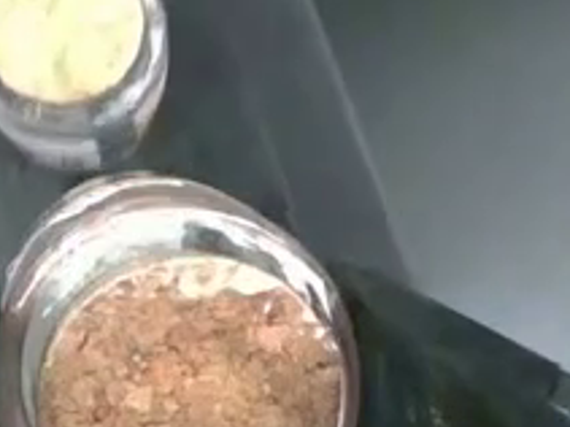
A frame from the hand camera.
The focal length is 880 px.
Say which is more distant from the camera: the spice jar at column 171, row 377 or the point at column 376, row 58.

the point at column 376, row 58

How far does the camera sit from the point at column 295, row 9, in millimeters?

about 225 mm

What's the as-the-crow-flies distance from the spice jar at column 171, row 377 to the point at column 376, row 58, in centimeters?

about 15.9 cm

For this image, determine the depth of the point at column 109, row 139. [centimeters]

about 17.2 cm

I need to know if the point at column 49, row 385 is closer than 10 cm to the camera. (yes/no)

yes

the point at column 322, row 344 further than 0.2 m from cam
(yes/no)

no

